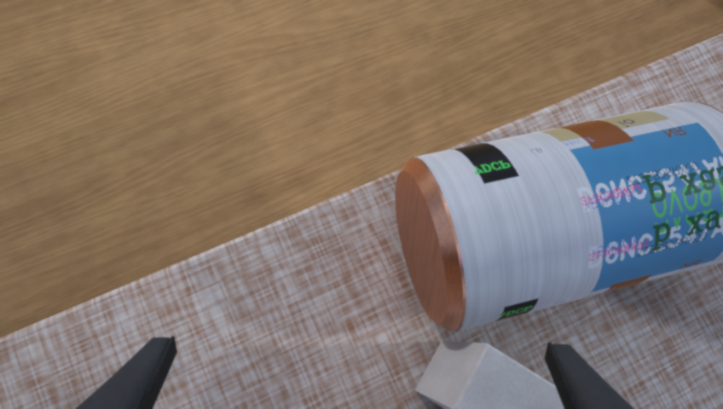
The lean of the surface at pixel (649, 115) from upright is 35°.
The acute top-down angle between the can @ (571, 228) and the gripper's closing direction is 15°.
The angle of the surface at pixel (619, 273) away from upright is 35°.
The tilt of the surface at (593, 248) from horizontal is 29°.
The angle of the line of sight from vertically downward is 15°.
